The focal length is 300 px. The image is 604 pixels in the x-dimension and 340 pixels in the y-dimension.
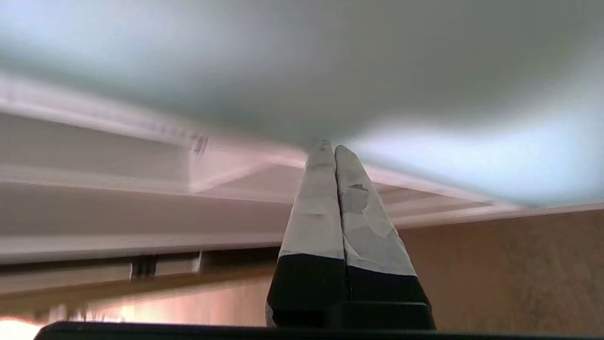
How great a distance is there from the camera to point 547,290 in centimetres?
64.9

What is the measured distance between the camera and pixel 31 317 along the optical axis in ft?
1.734

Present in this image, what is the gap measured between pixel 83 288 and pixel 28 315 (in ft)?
0.276

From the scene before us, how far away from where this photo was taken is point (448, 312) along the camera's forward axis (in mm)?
770

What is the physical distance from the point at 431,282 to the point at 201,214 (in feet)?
2.027

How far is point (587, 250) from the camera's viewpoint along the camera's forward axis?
61.6cm

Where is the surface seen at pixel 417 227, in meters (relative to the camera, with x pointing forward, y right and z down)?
(0.842, 0.317, 0.155)

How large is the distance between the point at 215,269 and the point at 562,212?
0.827m

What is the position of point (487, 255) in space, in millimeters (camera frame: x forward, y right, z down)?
(733, 449, 202)

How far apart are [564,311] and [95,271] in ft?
3.204

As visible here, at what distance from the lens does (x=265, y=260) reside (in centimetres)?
93.5

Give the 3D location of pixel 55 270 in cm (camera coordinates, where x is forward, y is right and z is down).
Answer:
(57.9, -47.6, 18.8)

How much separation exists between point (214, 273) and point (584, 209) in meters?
0.856

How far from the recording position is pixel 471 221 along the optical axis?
0.768 meters

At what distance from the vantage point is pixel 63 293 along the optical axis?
0.569m

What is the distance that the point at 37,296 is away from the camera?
543mm

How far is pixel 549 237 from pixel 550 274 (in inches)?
3.04

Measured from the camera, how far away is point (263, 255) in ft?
3.090
